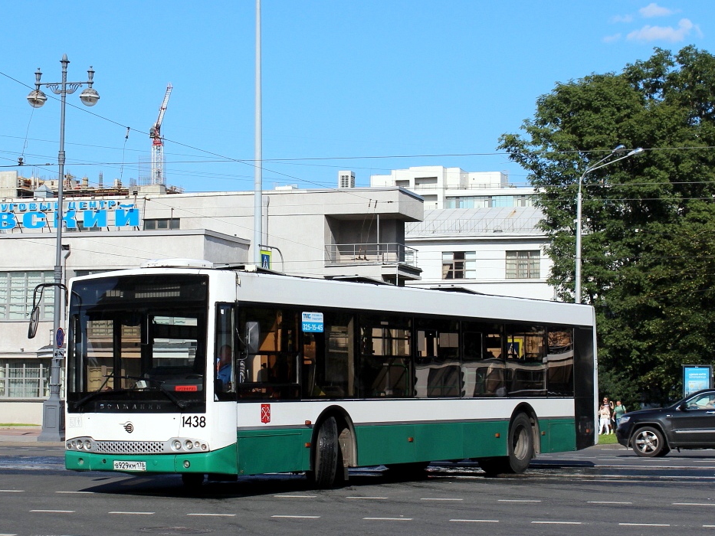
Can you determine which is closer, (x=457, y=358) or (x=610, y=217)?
(x=457, y=358)

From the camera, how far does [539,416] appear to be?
19682mm

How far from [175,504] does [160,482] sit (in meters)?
3.35

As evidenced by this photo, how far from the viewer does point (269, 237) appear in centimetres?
5379

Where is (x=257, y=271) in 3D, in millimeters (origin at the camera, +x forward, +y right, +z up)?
(15024, -1267, -44)

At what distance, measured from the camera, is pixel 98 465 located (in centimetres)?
1449

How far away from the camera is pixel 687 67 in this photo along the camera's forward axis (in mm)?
55371

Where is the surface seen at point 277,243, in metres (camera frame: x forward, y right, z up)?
(53.71, -3.63, 1.09)

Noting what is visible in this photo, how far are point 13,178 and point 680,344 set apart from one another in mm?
43309

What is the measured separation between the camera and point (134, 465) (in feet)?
46.8

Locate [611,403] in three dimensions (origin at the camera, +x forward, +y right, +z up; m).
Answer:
(47.47, 9.99, -5.36)

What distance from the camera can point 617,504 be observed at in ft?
45.7

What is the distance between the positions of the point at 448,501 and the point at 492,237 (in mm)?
60573

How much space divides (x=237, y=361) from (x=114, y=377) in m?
1.59

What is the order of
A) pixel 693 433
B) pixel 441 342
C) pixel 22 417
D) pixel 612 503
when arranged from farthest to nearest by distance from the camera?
pixel 22 417
pixel 693 433
pixel 441 342
pixel 612 503

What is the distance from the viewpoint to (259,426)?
14.5m

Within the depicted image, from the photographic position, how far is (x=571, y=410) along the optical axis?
20.5 meters

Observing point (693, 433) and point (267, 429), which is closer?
point (267, 429)

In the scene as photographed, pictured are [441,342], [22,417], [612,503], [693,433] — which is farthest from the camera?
[22,417]

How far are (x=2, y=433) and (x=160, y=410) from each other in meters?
27.3

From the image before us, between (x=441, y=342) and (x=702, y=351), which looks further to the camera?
(x=702, y=351)

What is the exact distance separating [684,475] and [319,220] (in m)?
35.5

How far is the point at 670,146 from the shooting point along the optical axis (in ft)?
166
